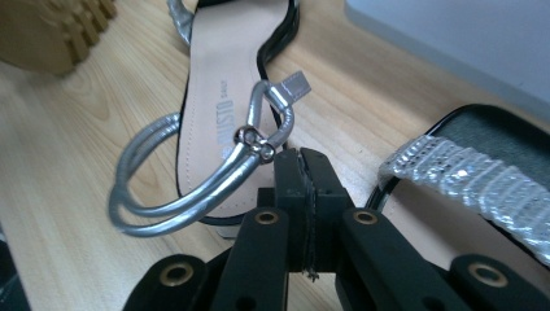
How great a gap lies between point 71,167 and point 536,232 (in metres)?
0.261

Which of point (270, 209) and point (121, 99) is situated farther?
point (121, 99)

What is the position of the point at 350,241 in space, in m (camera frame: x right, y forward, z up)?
(0.018, 0.065, -0.020)

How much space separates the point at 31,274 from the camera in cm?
17.5

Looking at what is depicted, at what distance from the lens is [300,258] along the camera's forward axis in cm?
7.8

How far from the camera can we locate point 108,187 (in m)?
0.192

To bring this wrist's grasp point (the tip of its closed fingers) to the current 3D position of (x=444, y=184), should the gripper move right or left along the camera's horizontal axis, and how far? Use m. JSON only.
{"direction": "right", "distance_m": 0.060}

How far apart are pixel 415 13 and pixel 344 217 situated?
0.607 feet

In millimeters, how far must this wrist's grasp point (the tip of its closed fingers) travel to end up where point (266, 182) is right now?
37

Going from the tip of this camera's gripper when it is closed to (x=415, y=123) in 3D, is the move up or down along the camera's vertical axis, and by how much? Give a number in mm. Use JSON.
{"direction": "up", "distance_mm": 25}

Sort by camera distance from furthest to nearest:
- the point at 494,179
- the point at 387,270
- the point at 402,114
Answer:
1. the point at 402,114
2. the point at 494,179
3. the point at 387,270

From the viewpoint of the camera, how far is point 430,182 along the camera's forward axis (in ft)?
0.385

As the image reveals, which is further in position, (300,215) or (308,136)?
(308,136)

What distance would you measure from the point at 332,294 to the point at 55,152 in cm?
22.1

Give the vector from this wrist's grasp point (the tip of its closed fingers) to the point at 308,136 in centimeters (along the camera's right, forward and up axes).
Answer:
(1.3, 6.7, 1.8)

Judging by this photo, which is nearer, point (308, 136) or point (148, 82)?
point (308, 136)

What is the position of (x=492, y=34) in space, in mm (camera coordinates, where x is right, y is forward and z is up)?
(137, 176, 76)

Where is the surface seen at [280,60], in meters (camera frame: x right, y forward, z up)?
(0.005, 0.210, 0.071)

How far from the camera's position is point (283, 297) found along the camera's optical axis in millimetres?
49

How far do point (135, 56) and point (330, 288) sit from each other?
234 millimetres

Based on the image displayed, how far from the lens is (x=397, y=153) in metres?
0.138

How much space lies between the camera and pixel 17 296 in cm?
17.1

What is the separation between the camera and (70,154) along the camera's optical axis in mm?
209

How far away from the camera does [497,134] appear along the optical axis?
13.9cm

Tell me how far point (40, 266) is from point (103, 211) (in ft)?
0.159

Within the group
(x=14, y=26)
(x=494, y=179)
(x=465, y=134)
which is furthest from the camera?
(x=14, y=26)

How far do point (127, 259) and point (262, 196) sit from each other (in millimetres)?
124
